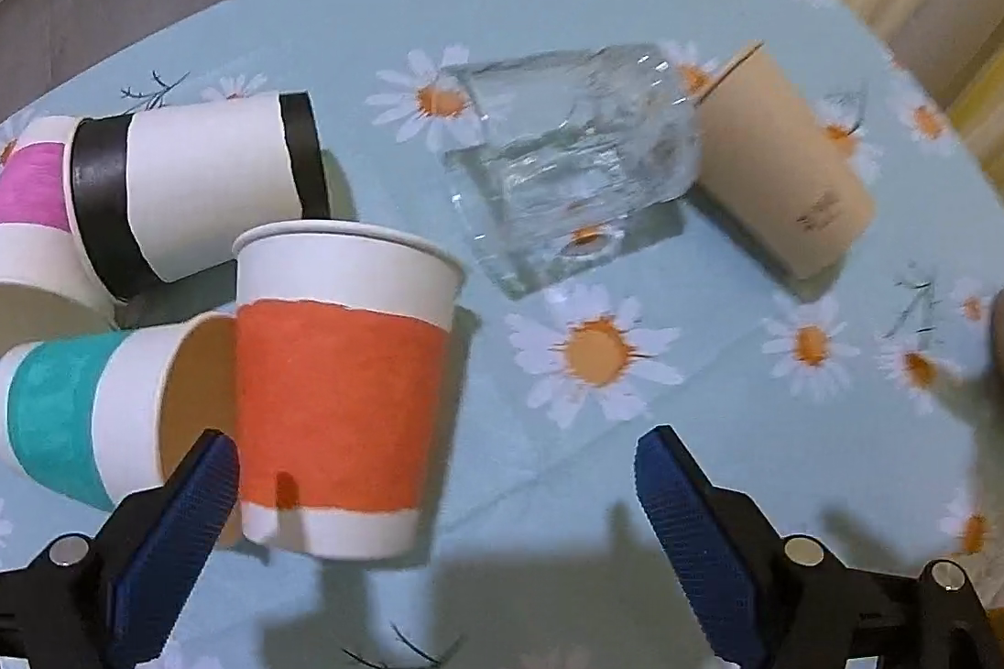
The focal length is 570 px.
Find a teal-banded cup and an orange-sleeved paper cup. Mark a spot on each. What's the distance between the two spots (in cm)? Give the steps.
Teal-banded cup: pixel (96, 419), depth ≈ 13.4 cm
Orange-sleeved paper cup: pixel (345, 312), depth ≈ 14.9 cm
Gap in the image plane ≈ 7.7 cm
Depth gap = 14.9 - 13.4 = 1.5 cm
Total distance = √(gap in the image plane² + depth gap²) = √(7.7² + 1.5²) = 7.8 cm
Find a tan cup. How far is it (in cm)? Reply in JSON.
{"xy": [768, 167], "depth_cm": 19.1}
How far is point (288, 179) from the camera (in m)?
0.187
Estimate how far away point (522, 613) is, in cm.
17.6
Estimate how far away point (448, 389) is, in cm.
20.7
